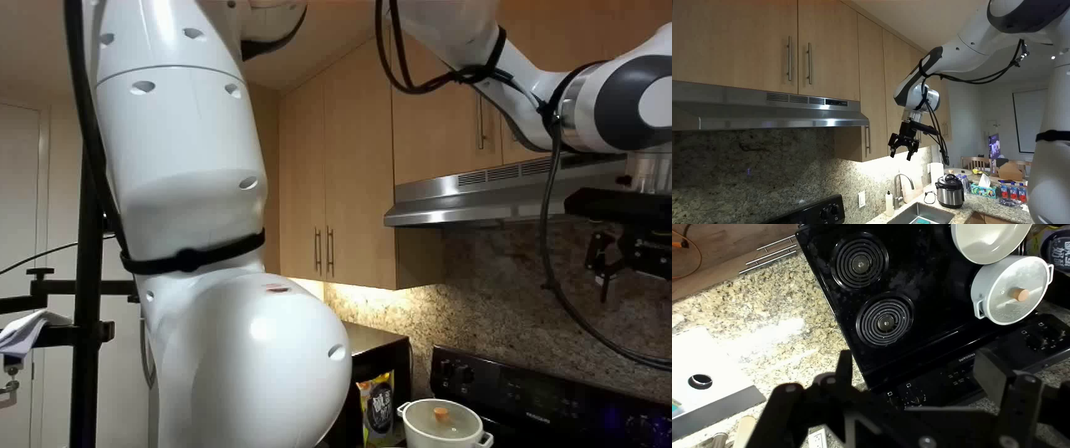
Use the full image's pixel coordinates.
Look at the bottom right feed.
The real width of the lidded pot at <1011, 303> is roughly twenty-six centimetres.
The distance between the lens and the black stove at <930, 292> is eighty-four centimetres.
The lidded pot at <1011, 303> lies at roughly eighty-three centimetres from the camera.
